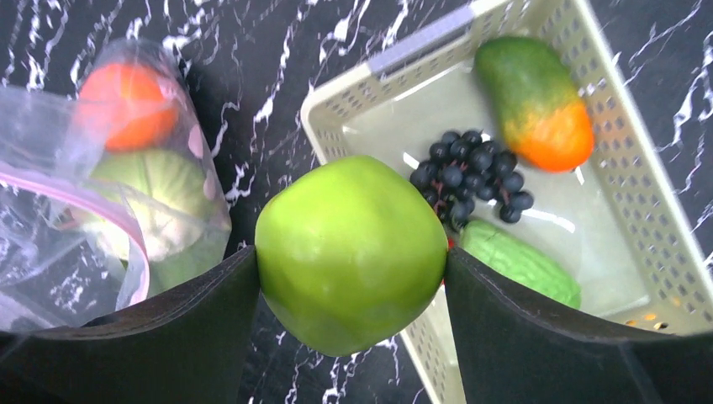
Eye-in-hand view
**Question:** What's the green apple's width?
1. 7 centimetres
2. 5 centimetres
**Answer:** 1.

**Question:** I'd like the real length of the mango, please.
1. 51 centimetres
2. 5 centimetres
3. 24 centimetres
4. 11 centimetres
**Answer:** 4.

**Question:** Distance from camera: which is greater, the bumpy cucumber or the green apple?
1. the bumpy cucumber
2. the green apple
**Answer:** 1.

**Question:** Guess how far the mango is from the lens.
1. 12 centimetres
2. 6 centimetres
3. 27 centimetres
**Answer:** 3.

